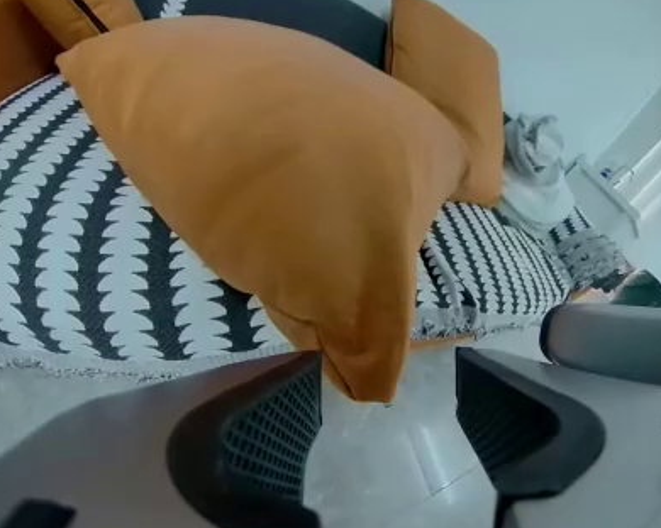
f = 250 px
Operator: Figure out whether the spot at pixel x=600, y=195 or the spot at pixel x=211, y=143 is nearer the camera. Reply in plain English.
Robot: Between the spot at pixel x=600, y=195 and the spot at pixel x=211, y=143, the nearer to the camera turns out to be the spot at pixel x=211, y=143.
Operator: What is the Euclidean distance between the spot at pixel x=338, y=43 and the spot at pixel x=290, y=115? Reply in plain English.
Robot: As the crow flies, the spot at pixel x=338, y=43 to the spot at pixel x=290, y=115 is 53.7 centimetres.
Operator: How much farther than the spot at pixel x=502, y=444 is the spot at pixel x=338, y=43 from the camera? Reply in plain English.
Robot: The range offset of the spot at pixel x=338, y=43 beyond the spot at pixel x=502, y=444 is 41.9 centimetres.
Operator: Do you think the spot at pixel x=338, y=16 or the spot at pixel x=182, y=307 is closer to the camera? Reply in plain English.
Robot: Out of the spot at pixel x=338, y=16 and the spot at pixel x=182, y=307, closest to the camera is the spot at pixel x=182, y=307.
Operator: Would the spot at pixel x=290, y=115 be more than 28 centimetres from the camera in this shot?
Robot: No
